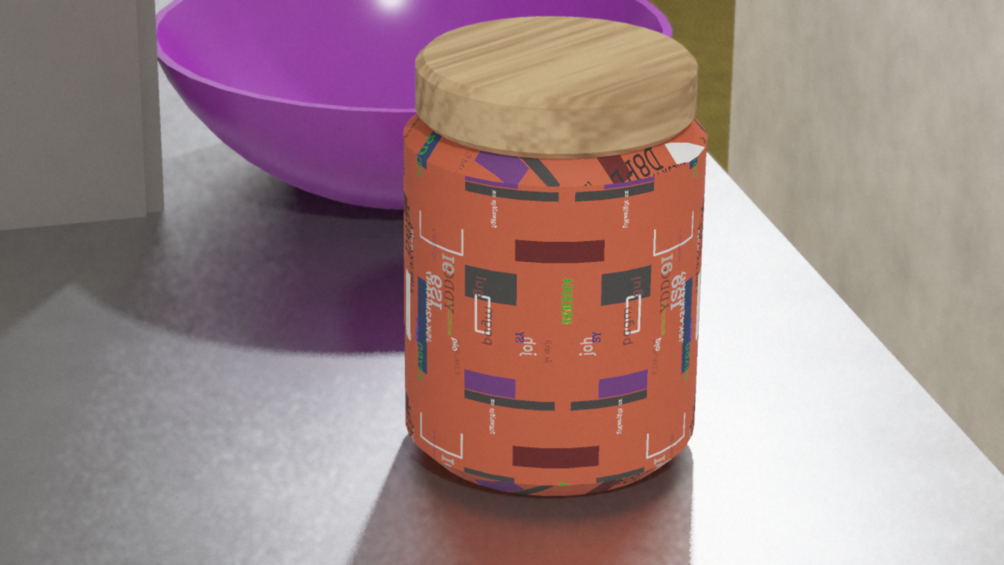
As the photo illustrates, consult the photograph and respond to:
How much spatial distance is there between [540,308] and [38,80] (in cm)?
23.7

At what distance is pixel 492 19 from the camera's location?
0.890 metres

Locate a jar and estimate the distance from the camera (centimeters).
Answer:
(553, 253), 59.3 centimeters

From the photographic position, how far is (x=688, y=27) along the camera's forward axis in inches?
161.66

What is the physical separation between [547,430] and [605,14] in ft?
0.932

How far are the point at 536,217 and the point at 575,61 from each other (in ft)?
0.142

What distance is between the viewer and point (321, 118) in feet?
2.459

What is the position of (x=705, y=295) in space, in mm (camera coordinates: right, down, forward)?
(60, 4, 742)

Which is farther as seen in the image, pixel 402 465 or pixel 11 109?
pixel 11 109

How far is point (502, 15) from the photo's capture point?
88.9cm

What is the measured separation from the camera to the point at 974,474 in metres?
0.638

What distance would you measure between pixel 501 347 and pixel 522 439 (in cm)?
2.4

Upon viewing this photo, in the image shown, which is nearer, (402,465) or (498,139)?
(498,139)

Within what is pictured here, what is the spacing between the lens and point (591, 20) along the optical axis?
64.0cm

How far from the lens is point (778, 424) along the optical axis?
0.663m

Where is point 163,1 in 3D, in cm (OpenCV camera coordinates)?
(-13.5, -11.2, 101.3)

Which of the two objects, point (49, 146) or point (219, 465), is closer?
point (219, 465)

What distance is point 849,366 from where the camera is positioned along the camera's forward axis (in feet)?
2.286
